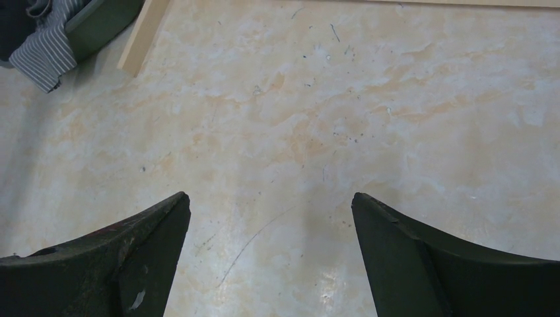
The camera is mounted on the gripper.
[request] Let me know the depth of point x=302, y=55. Give it in inches. No need to be exact.
[reply] 12 in.
[request] From this vantage point, how far off is point x=30, y=90 (inches)? No need to be exact.
[reply] 19 in.
[request] the depth at point x=117, y=72 (inches)? No need to be exact.
[reply] 16 in.
[request] Would you say point x=40, y=14 lies more than 40 in from where the camera is? Reply YES or NO.
[reply] NO.
[request] Based on this photo, what's the distance between point x=30, y=90 and point x=197, y=195 (inches)? No need to be exact.
[reply] 16 in.
[request] What's the depth of point x=197, y=195 in this frame (inches)? No need to be exact.
[reply] 12 in.
[request] Give the 3D distance separating point x=302, y=55 and point x=540, y=105. Give it in inches. No need to be exact.
[reply] 8 in.
